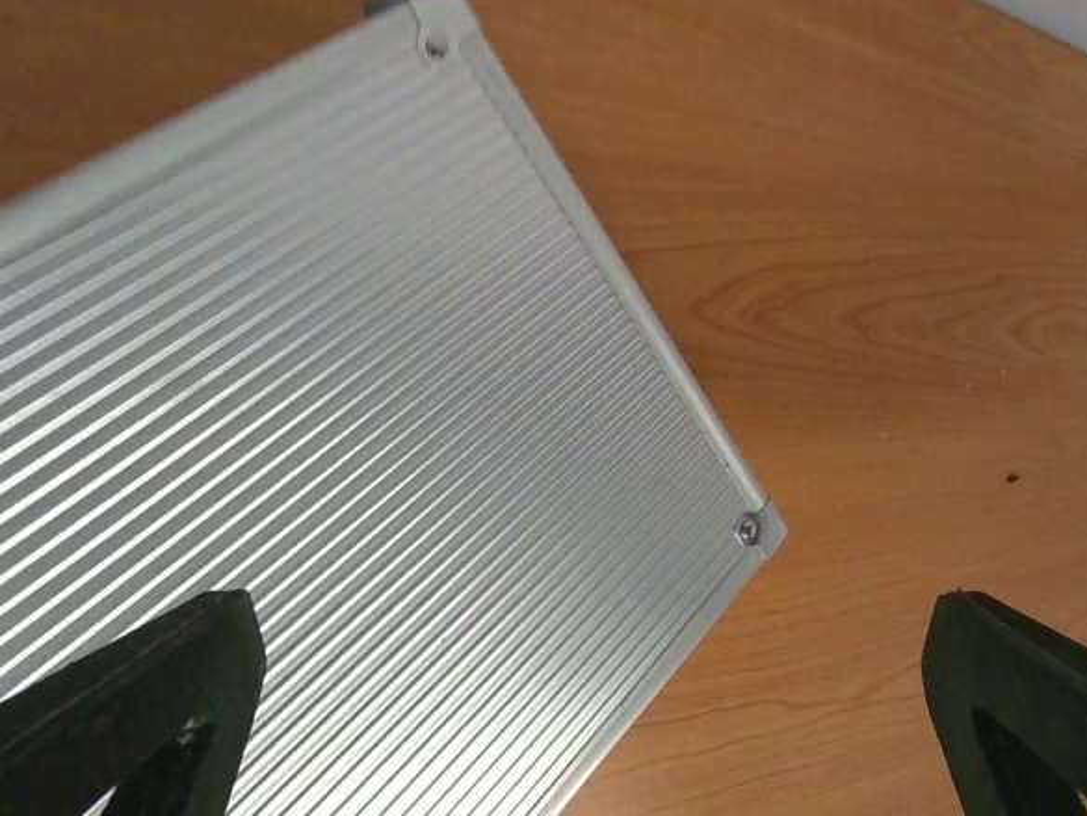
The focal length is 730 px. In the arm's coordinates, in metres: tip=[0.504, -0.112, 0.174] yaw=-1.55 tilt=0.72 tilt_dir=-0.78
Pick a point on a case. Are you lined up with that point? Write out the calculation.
Case: at (337, 428)
Spot straight below the gripper: (376, 525)
Gap right in the picture ≈ -0.009 m
Gap up in the picture ≈ 0.024 m
Picture right, in the arm's axes = (cos(yaw), sin(yaw)) = (cos(-1.55), sin(-1.55)) = (0.021, -1.000)
Picture up, in the arm's axes = (-sin(yaw), cos(yaw)) = (1.000, 0.021)
Move = gap right × picture right + gap up × picture up = -0.009 × (0.021, -1.000) + 0.024 × (1.000, 0.021) = (0.024, 0.010) m
Goal = tip + move = (0.504, -0.112) + (0.024, 0.010) = (0.528, -0.102) m
Distance to move = √(0.024² + 0.010²) = 0.026 m
Lined up (within 0.02 m)? 0.026 ≥ 0.02, so no
